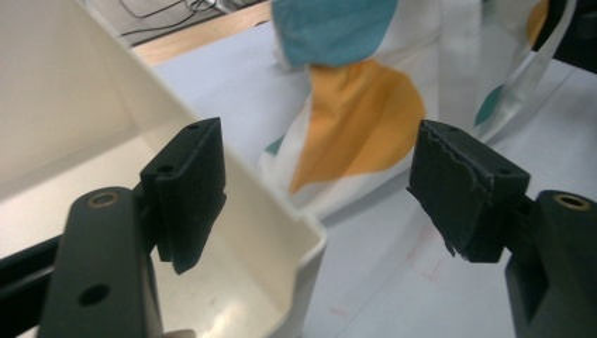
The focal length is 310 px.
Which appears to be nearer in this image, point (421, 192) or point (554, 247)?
point (554, 247)

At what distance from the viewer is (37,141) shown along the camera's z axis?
278 millimetres

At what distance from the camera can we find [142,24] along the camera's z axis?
1.730 m

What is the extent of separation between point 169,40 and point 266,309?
454 mm

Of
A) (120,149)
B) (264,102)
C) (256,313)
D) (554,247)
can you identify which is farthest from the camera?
(264,102)

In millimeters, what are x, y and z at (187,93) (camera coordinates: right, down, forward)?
(-138, -94, 380)

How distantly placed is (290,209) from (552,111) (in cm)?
43.3

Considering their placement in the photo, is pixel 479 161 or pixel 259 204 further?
pixel 259 204

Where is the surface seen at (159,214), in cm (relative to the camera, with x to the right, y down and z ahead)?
(-3.6, 1.2, 8.0)

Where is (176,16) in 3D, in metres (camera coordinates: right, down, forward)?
(-0.727, -0.912, 1.809)

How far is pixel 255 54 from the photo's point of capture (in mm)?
443

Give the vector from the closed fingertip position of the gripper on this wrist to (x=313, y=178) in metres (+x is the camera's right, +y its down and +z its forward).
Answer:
(0.008, 0.012, 0.153)

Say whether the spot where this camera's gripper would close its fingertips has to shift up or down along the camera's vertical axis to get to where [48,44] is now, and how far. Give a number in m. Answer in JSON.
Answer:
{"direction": "up", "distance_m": 0.096}

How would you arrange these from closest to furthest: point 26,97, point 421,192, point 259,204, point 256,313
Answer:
point 421,192 → point 259,204 → point 256,313 → point 26,97

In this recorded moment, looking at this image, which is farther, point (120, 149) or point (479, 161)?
point (120, 149)

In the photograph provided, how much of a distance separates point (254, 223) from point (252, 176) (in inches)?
2.04

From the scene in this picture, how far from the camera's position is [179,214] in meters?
0.079

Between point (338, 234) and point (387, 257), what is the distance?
0.147ft

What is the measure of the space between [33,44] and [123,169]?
0.397 feet

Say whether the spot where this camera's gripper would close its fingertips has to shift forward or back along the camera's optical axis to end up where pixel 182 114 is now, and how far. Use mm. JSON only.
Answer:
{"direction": "forward", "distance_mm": 53}

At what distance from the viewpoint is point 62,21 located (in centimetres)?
24.2

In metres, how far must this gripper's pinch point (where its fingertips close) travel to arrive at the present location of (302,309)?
0.087

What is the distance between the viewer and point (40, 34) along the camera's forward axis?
9.38 inches

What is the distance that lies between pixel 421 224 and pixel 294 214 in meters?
0.203

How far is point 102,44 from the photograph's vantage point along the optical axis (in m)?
0.241

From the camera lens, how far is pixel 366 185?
0.871 feet

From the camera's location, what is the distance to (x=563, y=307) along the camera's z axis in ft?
0.178
